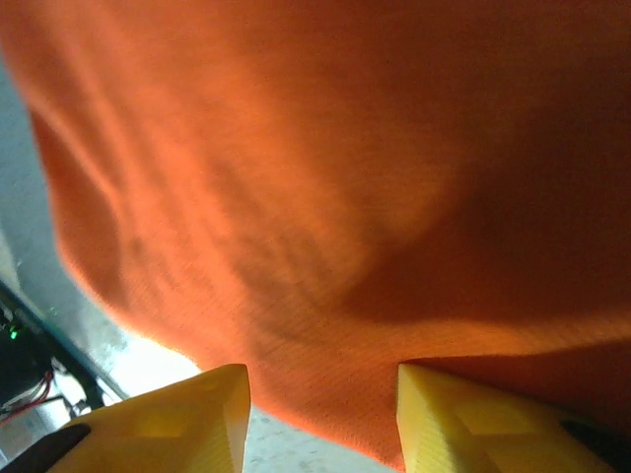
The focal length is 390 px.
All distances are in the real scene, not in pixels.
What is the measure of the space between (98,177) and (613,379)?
0.532ft

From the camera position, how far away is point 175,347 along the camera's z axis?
15.4 centimetres

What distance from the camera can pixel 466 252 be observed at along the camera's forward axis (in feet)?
0.24

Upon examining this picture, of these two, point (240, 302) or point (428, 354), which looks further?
point (240, 302)

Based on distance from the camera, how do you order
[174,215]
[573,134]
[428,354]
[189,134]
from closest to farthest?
[573,134] → [428,354] → [189,134] → [174,215]

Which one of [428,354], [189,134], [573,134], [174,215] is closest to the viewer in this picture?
[573,134]

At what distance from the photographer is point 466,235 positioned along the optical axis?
72 millimetres

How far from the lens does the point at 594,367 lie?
6.6cm

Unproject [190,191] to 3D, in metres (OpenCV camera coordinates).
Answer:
(-0.039, -0.015, 0.118)

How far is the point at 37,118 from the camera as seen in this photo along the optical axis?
0.15 metres

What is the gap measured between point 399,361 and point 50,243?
23.4cm

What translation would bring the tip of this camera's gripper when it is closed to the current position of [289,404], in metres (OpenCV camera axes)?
(-0.010, 0.017, 0.027)

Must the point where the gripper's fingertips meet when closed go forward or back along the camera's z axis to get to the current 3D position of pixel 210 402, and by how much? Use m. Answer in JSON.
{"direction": "back", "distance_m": 0.022}

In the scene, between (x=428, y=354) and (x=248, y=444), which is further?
(x=248, y=444)

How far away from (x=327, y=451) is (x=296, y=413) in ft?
0.10

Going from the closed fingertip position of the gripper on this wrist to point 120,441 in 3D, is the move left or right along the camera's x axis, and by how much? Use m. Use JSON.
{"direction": "left", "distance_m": 0.032}

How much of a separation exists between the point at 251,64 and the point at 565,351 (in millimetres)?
85

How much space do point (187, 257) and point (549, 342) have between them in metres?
0.11

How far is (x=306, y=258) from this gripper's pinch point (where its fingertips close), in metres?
0.03

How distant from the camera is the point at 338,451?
133 mm

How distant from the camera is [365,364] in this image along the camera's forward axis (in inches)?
3.82

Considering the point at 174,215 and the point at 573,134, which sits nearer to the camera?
the point at 573,134

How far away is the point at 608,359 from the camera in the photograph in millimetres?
65

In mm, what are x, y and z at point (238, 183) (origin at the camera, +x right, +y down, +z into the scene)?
(-21, -15, 103)

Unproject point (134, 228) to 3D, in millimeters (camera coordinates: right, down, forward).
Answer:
(-69, -5, 144)

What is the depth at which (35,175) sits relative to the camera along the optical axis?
0.662 ft

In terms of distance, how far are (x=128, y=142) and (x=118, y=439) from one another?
0.10 metres
